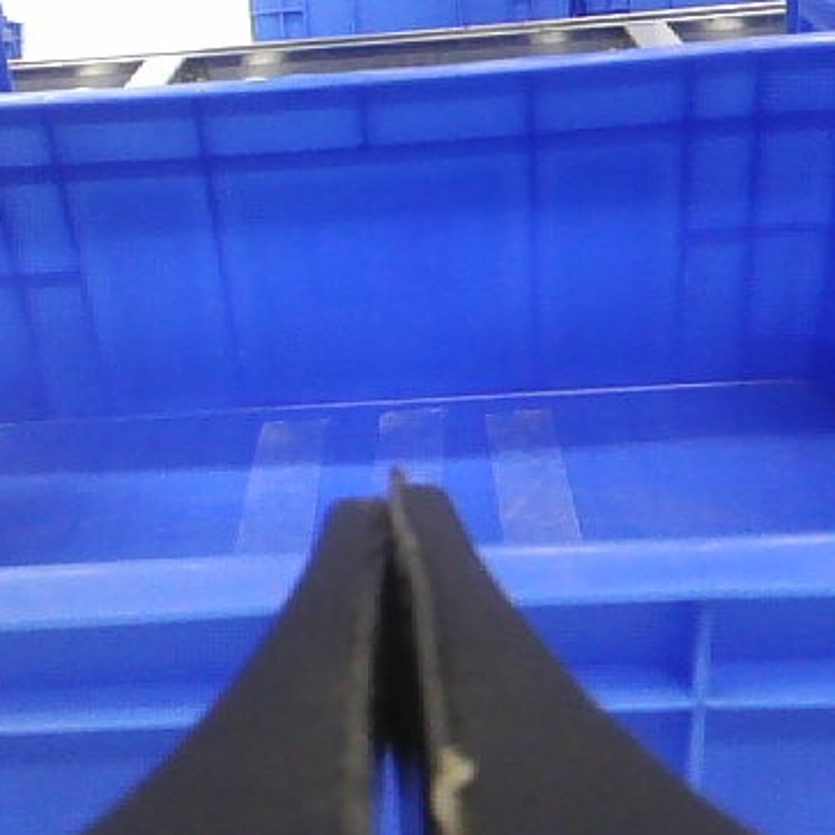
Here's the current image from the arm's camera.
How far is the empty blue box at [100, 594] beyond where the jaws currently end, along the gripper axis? 2.5 in
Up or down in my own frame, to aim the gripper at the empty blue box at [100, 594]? Down
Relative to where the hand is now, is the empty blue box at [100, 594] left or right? Left
